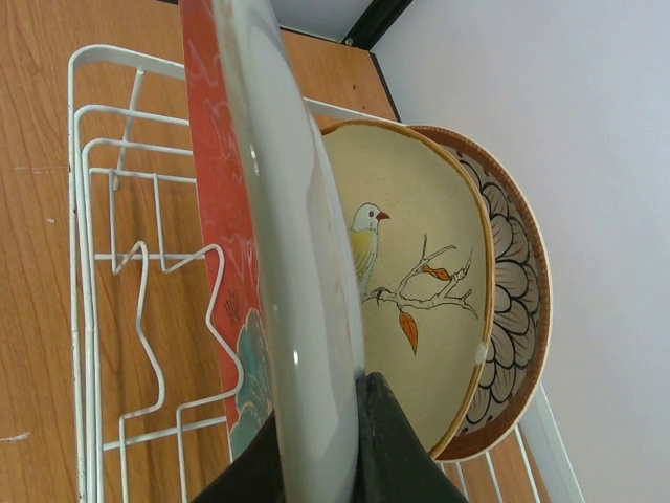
I need to know: is pixel (504, 482) over 70 centimetres from the camera? nope
pixel (284, 192) or pixel (633, 453) nearer to camera pixel (284, 192)
Distance of pixel (493, 460) from the lens? Round it. 41 centimetres
Give the depth of pixel (596, 399) relative to the camera. Round it. 41 centimetres
what is distance of pixel (589, 261) to the camera
Round it. 40 centimetres
please estimate depth for pixel (595, 52)
Round it. 38 centimetres
What distance separates pixel (596, 399) from pixel (595, 52)? Round it. 34 centimetres
what's the real distance pixel (504, 482) to pixel (589, 261)
Round it. 24 centimetres
